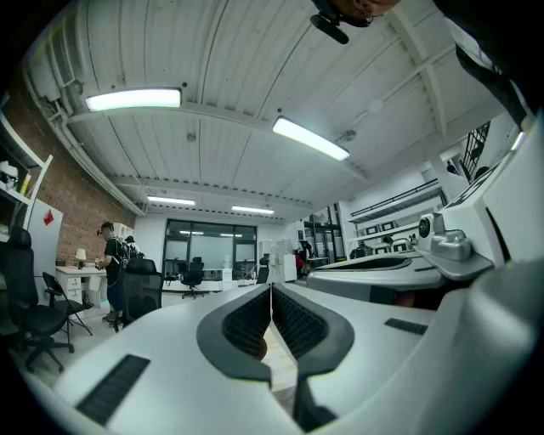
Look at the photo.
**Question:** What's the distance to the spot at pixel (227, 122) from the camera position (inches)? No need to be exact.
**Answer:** 49 inches

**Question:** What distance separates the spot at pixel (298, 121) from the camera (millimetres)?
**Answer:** 1521 millimetres

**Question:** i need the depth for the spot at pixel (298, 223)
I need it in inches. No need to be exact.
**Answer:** 243 inches

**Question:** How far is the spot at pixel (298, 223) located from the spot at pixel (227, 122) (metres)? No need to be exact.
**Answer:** 5.42 metres

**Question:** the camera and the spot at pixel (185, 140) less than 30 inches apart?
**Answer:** no

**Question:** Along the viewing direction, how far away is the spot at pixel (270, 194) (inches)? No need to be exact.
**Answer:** 143 inches

